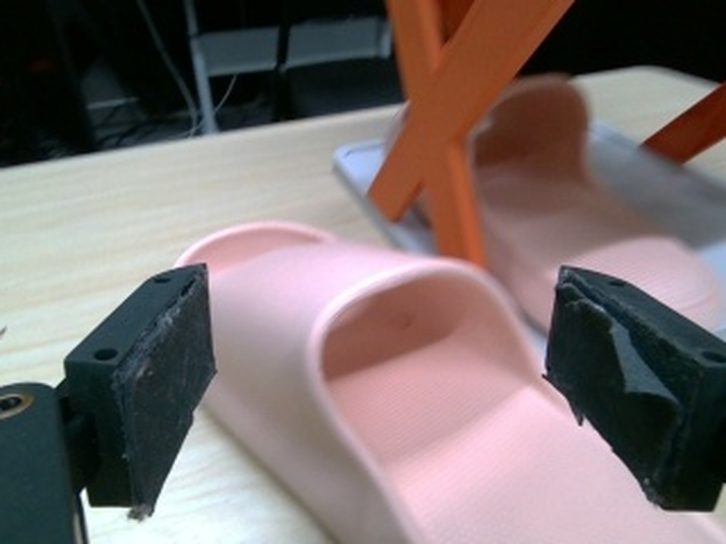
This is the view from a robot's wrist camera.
<question>How long would a straight line from the spot at pixel (164, 375) to the orange legs located at (450, 125) be?</question>
<answer>17.3 centimeters</answer>
<question>Camera distance of the spot at pixel (252, 53)?</question>
<answer>182.5 centimeters</answer>
<question>Compute the depth of the spot at pixel (164, 375) in camera coordinates.</question>
<answer>7.7 centimeters</answer>
<question>Of the orange legs located at (450, 125) and the spot at pixel (684, 490), which lies nearer to the camera?</question>
<answer>The spot at pixel (684, 490)</answer>
<question>In this picture, how far from the camera is the spot at pixel (246, 121)?</question>
<answer>204.8 centimeters</answer>
<question>How far from the camera would you say the spot at pixel (659, 205) is?</question>
<answer>33.2 centimeters</answer>
